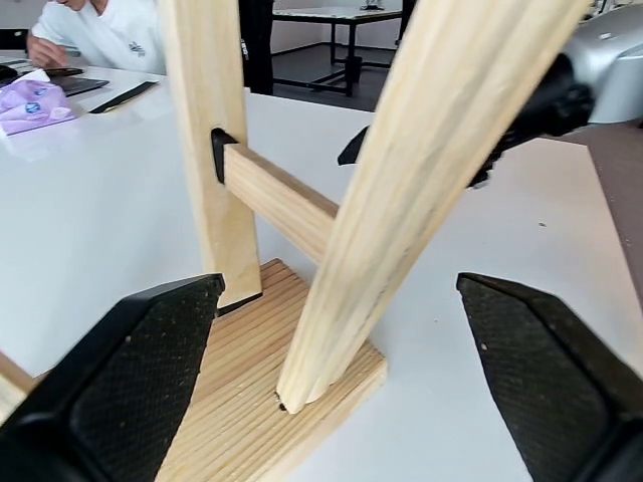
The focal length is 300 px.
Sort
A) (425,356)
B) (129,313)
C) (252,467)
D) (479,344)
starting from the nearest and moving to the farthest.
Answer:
(129,313) → (479,344) → (252,467) → (425,356)

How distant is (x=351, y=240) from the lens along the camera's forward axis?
10.4 centimetres

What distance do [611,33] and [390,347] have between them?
10.40 inches

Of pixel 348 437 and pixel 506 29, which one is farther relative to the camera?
pixel 348 437

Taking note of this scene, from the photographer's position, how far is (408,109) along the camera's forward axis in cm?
8.0

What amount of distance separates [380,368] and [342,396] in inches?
1.25

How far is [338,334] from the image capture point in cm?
13.2

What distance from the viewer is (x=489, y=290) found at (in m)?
0.081

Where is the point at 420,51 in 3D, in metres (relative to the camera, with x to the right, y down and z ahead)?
(0.021, -0.050, 0.073)

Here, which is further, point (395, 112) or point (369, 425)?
point (369, 425)

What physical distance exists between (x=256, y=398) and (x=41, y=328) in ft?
0.642

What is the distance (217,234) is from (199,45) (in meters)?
0.100

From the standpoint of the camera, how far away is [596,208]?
39.3 centimetres

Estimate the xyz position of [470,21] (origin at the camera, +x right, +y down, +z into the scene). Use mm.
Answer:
(31, -53, 67)

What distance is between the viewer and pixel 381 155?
0.288 feet

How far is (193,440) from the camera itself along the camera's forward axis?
0.551 feet

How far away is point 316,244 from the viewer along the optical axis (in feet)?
0.423

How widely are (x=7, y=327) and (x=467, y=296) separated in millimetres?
339

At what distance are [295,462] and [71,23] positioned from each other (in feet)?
4.349

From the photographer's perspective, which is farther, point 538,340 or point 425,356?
point 425,356

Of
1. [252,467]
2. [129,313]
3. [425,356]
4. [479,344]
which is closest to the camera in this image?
[129,313]

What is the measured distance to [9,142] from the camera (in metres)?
0.538

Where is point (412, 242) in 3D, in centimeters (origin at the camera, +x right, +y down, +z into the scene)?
(2.8, -0.6, 10.3)
